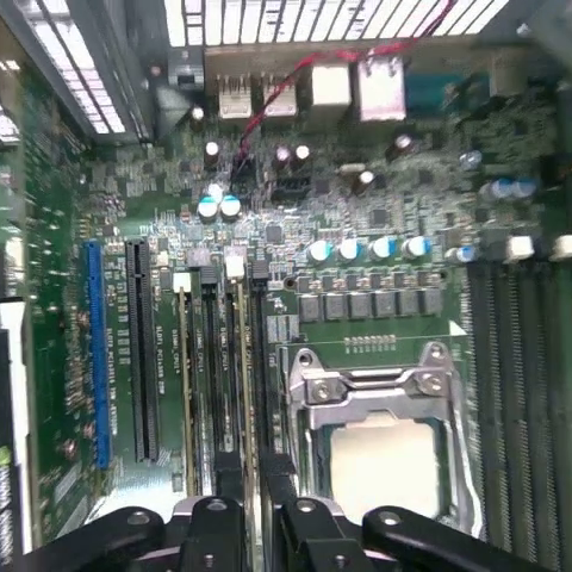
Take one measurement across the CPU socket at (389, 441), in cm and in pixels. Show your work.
Actual span ~ 7.5 cm
Endpoints: (289, 446), (466, 438)
Span in pixels = sqrt((466 - 289)**2 + (446 - 438)**2) = 177 px
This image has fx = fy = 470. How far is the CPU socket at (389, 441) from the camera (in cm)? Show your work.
Distance = focal length * actual span / span in pixels = 470 * 7.5 / 177 = 19.9 cm
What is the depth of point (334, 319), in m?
0.198
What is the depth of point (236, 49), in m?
0.167
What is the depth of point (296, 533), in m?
0.099
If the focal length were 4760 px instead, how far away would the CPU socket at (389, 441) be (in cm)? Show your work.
Distance = focal length * actual span / span in pixels = 4760 * 7.5 / 177 = 201.7 cm
